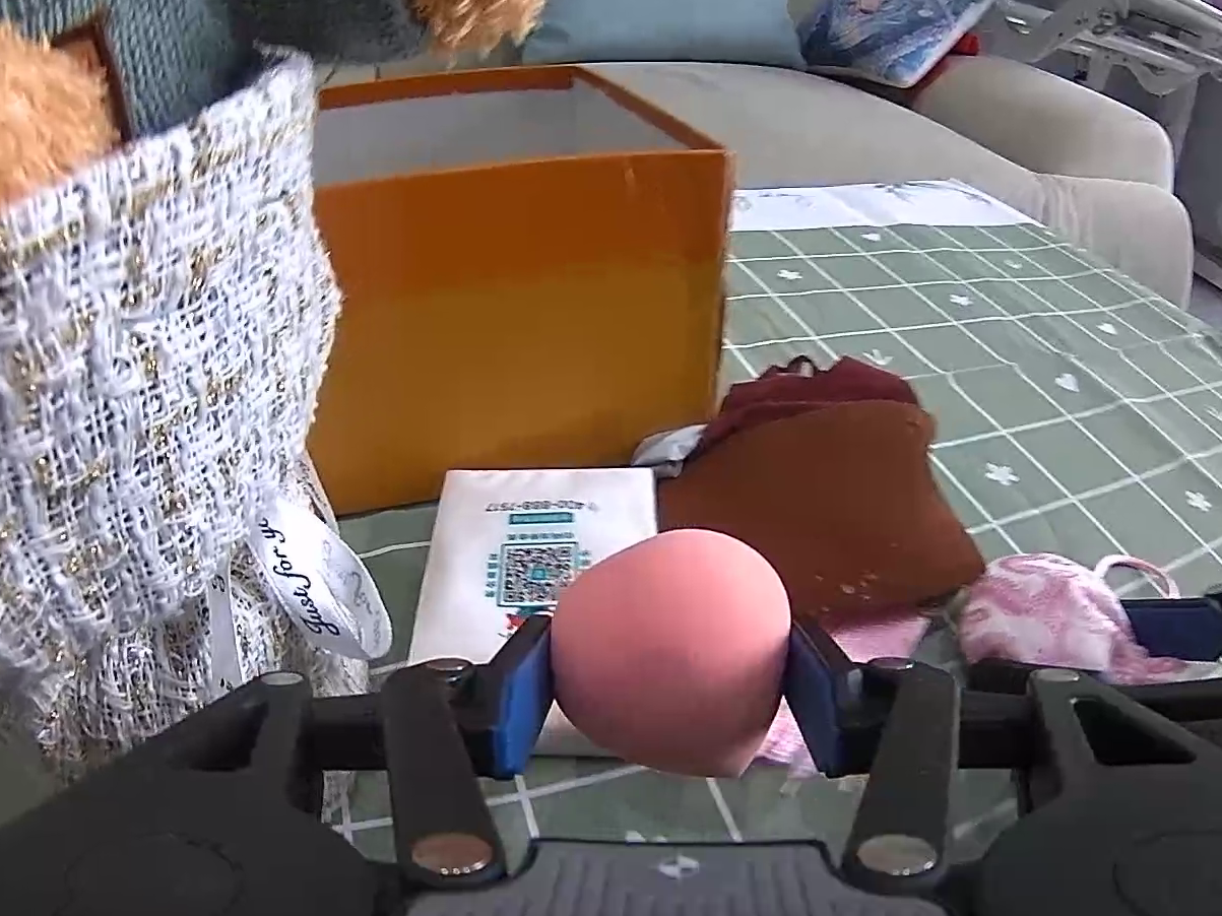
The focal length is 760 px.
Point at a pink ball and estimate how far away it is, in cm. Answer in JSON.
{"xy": [670, 634], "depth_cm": 12.0}
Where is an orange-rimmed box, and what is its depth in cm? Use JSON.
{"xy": [523, 231], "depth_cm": 20.9}
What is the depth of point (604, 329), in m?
0.239
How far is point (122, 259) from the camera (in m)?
0.070
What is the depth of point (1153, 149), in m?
0.850
